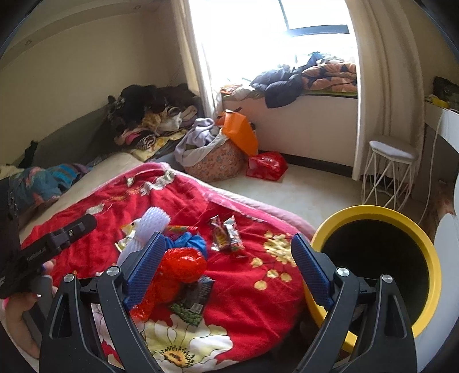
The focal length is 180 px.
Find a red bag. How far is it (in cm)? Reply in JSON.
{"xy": [267, 166], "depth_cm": 140.9}
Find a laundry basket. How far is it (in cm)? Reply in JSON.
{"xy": [215, 163], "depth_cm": 146.0}
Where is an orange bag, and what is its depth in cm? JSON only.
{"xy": [241, 132], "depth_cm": 143.5}
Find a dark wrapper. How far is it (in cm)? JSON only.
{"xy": [195, 301], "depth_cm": 19.1}
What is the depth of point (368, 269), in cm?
26.1
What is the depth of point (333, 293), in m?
0.059
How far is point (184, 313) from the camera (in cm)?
18.3
